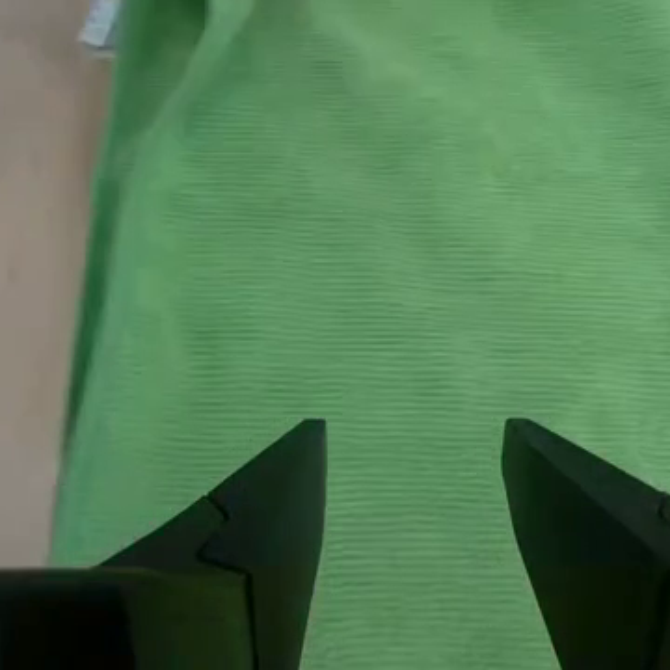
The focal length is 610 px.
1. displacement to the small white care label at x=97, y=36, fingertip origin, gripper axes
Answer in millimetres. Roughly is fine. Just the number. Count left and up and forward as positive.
[101, 79, 126]
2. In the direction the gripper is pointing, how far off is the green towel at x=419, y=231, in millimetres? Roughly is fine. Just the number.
91
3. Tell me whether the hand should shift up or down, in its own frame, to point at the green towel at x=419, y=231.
up
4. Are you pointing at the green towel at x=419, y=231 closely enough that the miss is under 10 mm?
nope
